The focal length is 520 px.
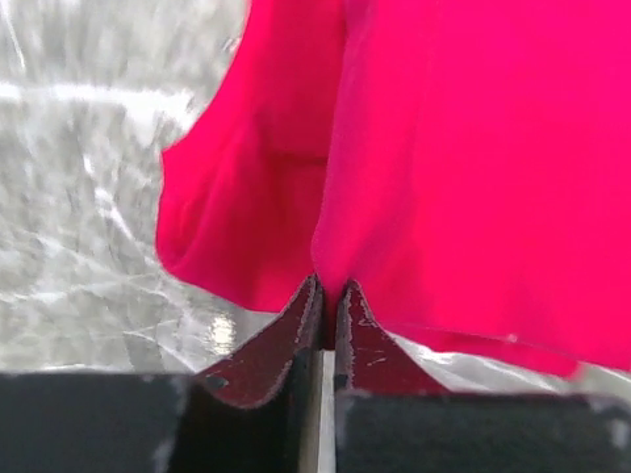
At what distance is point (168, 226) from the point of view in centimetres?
23.3

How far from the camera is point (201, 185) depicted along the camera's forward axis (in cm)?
23.2

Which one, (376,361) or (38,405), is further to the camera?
(376,361)

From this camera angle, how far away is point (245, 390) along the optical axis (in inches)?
2.88

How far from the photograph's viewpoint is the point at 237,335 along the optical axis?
239 millimetres

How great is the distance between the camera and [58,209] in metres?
0.23

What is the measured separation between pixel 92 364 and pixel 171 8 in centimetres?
16.6

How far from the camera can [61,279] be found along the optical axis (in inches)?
9.19

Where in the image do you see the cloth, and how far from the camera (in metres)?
(502, 122), 0.244 metres

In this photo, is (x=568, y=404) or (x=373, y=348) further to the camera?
(x=373, y=348)

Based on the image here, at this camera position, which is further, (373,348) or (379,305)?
(379,305)

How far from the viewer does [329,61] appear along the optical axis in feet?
0.75

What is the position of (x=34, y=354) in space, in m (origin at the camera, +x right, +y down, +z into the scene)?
(-0.121, 0.051, 0.231)

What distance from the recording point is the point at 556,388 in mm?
252

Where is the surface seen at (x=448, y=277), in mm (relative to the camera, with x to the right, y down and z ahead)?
(63, 19, 238)

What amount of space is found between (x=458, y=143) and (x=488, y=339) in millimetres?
95

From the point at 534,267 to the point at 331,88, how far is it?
12.9 cm

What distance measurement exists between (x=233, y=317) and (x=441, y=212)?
10.8 cm
